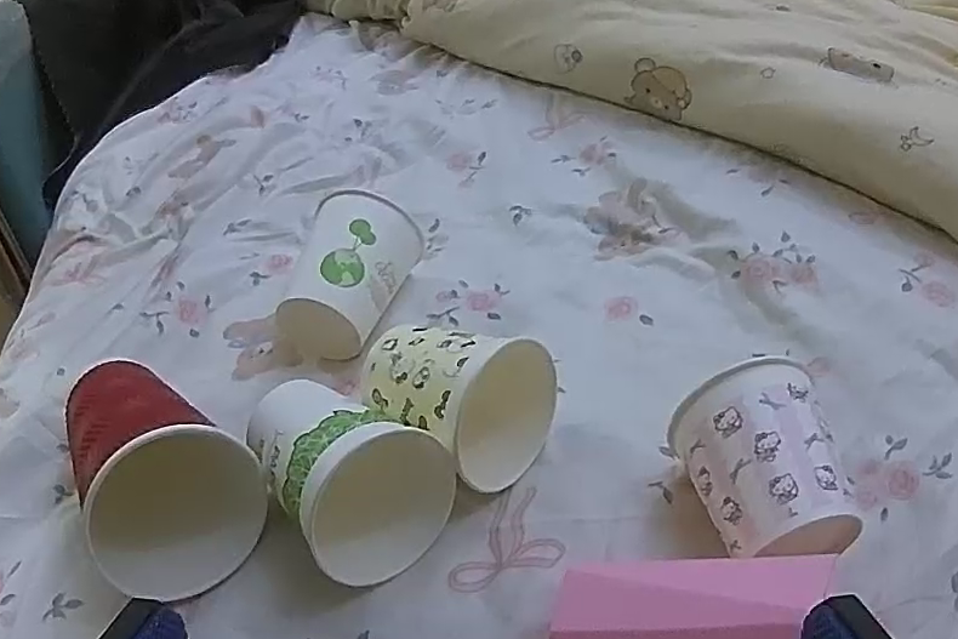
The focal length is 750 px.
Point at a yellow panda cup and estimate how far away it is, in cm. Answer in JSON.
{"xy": [463, 399], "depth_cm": 30.6}
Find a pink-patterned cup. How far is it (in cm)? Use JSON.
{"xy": [767, 460], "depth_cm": 26.7}
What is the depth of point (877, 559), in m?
0.277
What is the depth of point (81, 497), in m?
0.287
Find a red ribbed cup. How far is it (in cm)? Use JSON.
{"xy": [148, 484], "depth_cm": 29.2}
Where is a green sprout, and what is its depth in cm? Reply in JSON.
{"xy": [348, 272], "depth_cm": 40.0}
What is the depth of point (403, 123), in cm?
61.8
